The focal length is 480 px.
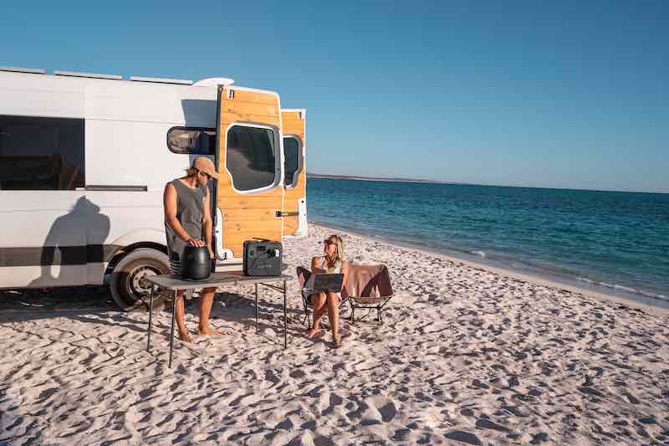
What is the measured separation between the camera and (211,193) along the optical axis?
20.4 ft

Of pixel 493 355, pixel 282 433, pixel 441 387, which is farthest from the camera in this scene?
pixel 493 355

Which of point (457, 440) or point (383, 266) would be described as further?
point (383, 266)

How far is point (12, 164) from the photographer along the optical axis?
17.8 ft

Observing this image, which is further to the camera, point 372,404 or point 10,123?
point 10,123

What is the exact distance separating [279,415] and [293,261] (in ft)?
23.8

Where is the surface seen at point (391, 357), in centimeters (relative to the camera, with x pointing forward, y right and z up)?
(505, 61, -143)

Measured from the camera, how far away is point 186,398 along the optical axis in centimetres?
384

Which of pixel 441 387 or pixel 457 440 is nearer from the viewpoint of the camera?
pixel 457 440

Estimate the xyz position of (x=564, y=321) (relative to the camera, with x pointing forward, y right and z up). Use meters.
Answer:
(6.95, 3.34, -1.44)

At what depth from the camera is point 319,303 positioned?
18.3 ft

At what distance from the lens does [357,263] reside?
11.0 metres

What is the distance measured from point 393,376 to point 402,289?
3.94 m

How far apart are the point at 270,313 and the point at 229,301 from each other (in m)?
0.78

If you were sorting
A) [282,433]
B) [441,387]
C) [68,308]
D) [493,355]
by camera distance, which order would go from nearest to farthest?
[282,433]
[441,387]
[493,355]
[68,308]

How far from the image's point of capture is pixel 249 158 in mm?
6258

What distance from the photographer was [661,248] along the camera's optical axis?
2073cm

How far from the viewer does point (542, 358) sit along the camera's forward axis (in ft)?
17.3

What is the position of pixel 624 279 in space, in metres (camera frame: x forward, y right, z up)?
(13.04, 7.91, -1.53)

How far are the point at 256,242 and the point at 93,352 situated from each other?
1.94 metres

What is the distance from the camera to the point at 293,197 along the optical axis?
8.38 m

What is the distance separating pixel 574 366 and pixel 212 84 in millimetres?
5457

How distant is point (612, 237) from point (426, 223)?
9.36 m
